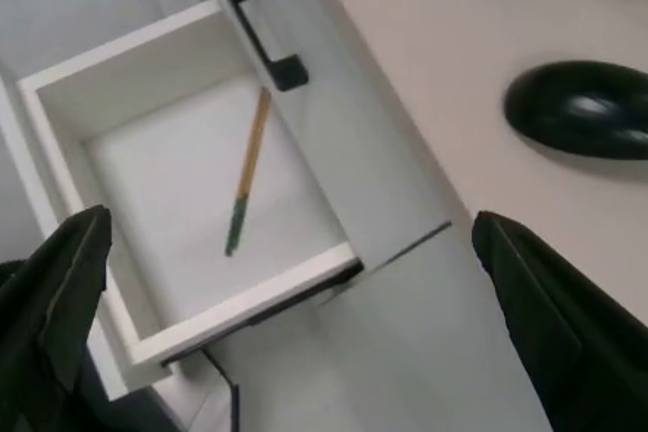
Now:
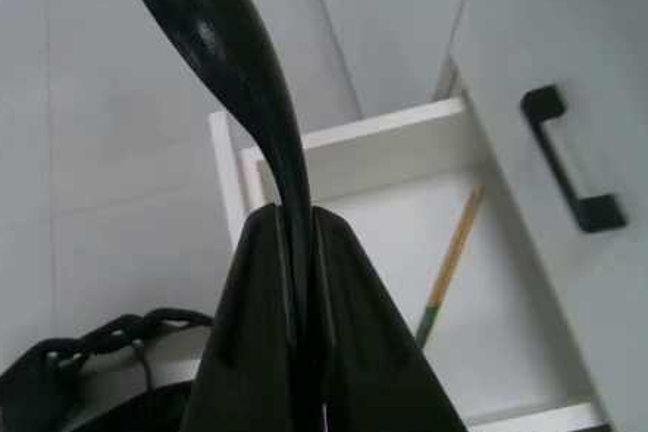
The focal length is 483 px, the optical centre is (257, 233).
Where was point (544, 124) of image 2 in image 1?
[241, 4]
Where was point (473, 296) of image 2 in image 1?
[274, 181]
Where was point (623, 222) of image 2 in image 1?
[307, 78]
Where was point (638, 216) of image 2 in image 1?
[311, 70]
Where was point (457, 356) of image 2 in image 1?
[268, 236]
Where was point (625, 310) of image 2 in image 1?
[331, 153]
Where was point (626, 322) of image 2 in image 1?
[334, 162]
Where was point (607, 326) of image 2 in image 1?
[329, 171]
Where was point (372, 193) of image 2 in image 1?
[172, 106]
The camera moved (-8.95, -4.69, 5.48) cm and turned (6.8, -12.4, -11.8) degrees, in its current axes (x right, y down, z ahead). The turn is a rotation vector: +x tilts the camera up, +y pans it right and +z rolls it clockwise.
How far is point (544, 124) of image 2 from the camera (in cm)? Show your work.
Match in image 1: (241, 4)
Lens distortion: small
Without the rotation = (241, 4) rotated by (-6.8, 12.4, 11.8) degrees = (385, 78)
Parallax in x = 385 - 544 = -159 px
Pixels from centre = 385 - 257 = 128 px
Depth = (focal length * move right - pixels from centre * move ahead) / parallax = (483 * (-8.95) - 128 * 5.48) / (-159) = (-4322.85 - 701.44) / (-159) = -5024.29 / (-159) = 31.6 cm
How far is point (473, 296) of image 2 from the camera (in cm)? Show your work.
Match in image 1: (274, 181)
Lens distortion: small
Without the rotation = (274, 181) rotated by (-6.8, 12.4, 11.8) degrees = (385, 253)
Parallax in x = 385 - 473 = -88 px
Pixels from centre = 385 - 257 = 128 px
Depth = (focal length * move right - pixels from centre * move ahead) / parallax = (483 * (-8.95) - 128 * 5.48) / (-88) = (-4322.85 - 701.44) / (-88) = -5024.29 / (-88) = 57.1 cm
